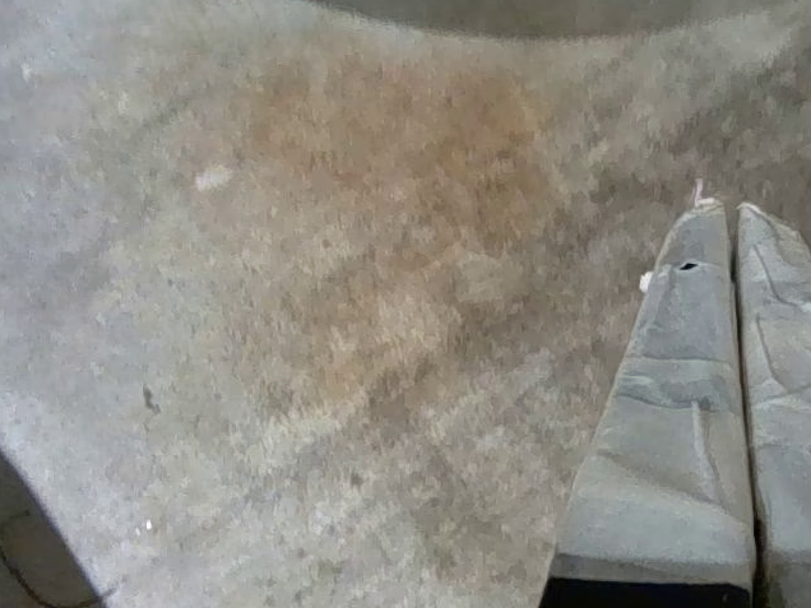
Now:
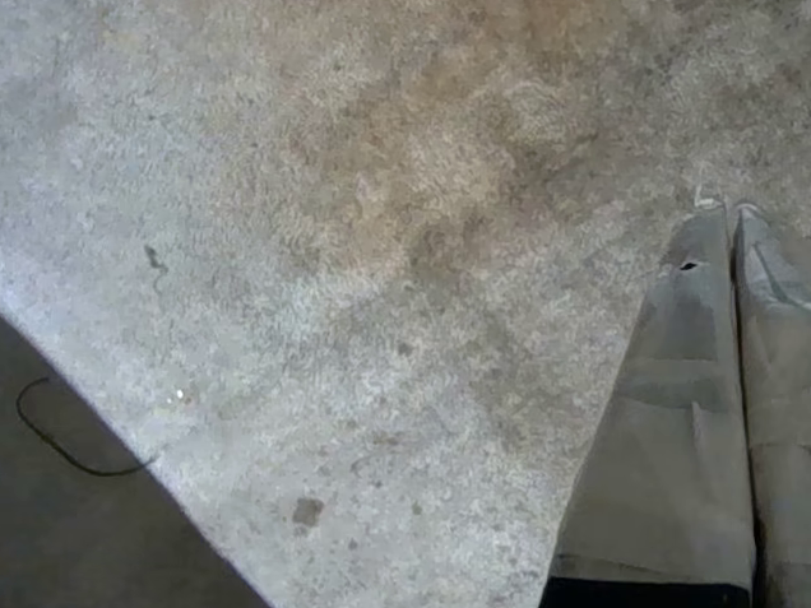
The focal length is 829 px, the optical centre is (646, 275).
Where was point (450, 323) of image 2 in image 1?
[398, 456]
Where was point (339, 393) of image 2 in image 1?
[293, 523]
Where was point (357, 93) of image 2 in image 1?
[340, 264]
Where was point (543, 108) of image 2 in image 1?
[487, 276]
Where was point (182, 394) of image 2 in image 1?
[151, 526]
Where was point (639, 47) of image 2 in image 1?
[564, 229]
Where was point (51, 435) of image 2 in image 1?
[20, 568]
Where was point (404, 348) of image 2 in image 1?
[356, 480]
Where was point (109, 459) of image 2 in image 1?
[68, 592]
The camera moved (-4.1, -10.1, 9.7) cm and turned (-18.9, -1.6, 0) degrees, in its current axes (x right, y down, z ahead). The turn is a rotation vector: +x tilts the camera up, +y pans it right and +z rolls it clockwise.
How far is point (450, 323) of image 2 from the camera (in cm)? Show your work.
Match in image 1: (398, 456)
Lens distortion: small
Corrected for the turn = (398, 456) rotated by (18.9, 1.6, 0) degrees = (427, 179)
Parallax in y = 179 - 323 = -144 px
Pixels from centre = 179 - 275 = -96 px
Depth = (focal length * move down - pixels from centre * move ahead) / parallax = (829 * (-10.1) - (-96) * 9.7) / (-144) = (-8372.9 - (-931.2)) / (-144) = -7441.7 / (-144) = 51.7 cm
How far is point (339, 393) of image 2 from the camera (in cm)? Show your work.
Match in image 1: (293, 523)
Lens distortion: small
Corrected for the turn = (293, 523) rotated by (18.9, 1.6, 0) degrees = (334, 241)
Parallax in y = 241 - 393 = -152 px
Pixels from centre = 241 - 275 = -34 px
Depth = (focal length * move down - pixels from centre * move ahead) / parallax = (829 * (-10.1) - (-34) * 9.7) / (-152) = (-8372.9 - (-329.8)) / (-152) = -8043.1 / (-152) = 52.9 cm
